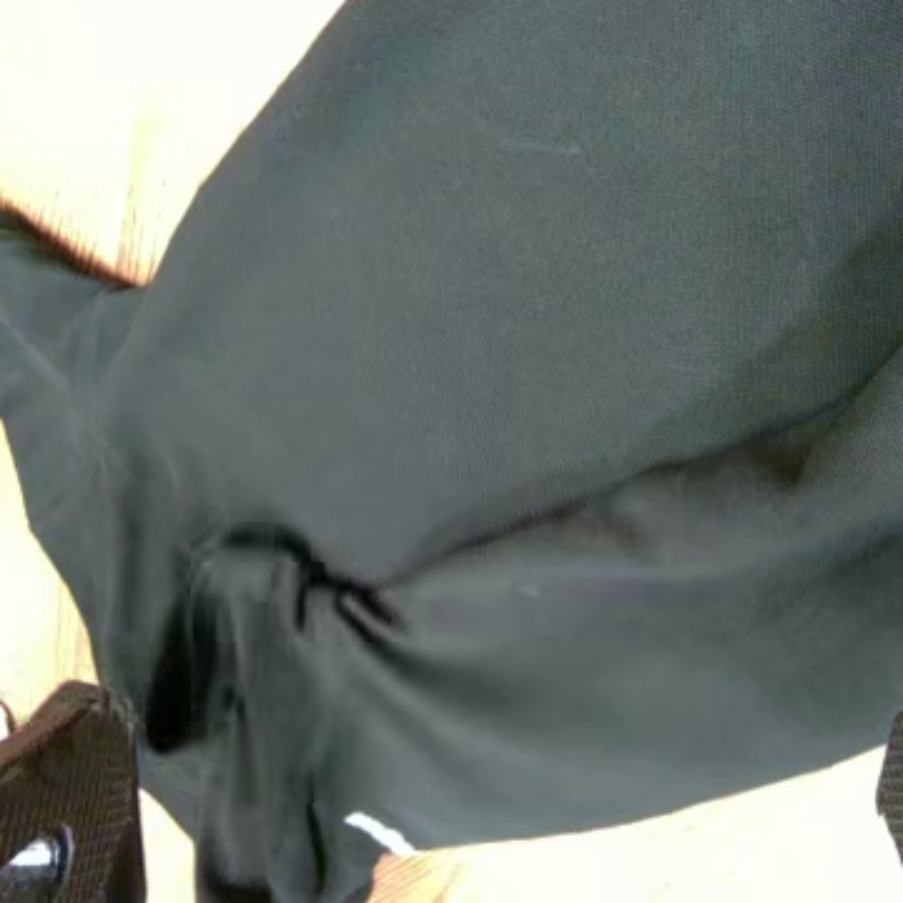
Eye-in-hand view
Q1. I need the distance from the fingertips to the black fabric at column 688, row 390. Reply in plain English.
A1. Around 142 mm to the black fabric at column 688, row 390.

